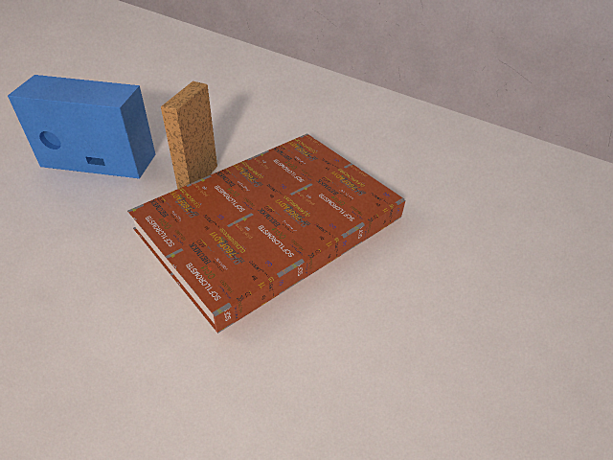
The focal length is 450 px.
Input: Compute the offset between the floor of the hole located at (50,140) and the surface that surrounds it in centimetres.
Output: Approx. 0.7 cm
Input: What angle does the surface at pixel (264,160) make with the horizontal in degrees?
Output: Approx. 0°
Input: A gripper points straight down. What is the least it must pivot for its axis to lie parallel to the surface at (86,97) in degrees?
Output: Approx. 90°
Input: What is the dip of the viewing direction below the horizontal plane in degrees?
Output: Approx. 44°
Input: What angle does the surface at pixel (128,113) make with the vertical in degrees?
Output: Approx. 0°
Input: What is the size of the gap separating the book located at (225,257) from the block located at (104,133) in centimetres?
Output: Approx. 5.9 cm
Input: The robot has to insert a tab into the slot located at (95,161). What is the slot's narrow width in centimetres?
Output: Approx. 0.8 cm
